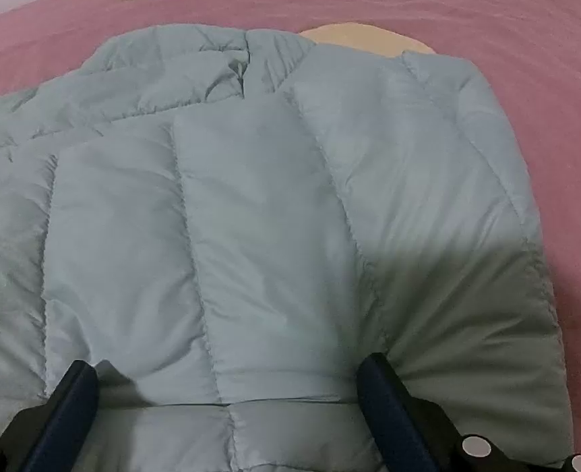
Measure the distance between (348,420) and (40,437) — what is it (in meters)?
0.073

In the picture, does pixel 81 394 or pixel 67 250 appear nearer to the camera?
pixel 81 394

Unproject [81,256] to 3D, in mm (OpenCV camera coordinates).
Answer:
(-71, 7, 130)

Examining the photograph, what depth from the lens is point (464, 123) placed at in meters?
0.165

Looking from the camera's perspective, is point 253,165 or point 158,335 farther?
point 253,165

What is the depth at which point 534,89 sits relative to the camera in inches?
9.29

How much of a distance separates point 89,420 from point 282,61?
0.644 feet

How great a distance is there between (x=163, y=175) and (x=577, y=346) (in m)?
0.169

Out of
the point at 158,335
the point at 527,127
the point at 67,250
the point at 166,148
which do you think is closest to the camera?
the point at 158,335

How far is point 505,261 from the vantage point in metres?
0.123

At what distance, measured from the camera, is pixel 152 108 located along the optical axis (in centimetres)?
19.9

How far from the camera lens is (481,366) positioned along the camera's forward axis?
4.17 inches

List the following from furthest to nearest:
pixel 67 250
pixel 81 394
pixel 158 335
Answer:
pixel 67 250 > pixel 158 335 > pixel 81 394

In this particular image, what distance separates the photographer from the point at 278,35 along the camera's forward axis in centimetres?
23.3

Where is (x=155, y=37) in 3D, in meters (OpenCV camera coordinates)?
(-0.086, -0.135, 0.246)

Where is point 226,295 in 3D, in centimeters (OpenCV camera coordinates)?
(-1.9, 1.7, 12.0)

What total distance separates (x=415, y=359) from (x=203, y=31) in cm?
23.1

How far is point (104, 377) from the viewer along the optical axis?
104 millimetres

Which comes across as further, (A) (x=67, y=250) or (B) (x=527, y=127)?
(B) (x=527, y=127)

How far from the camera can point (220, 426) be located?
95 millimetres

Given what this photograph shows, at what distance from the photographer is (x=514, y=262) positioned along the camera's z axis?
0.123 meters

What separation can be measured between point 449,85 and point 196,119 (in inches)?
4.77

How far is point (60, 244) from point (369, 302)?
109mm
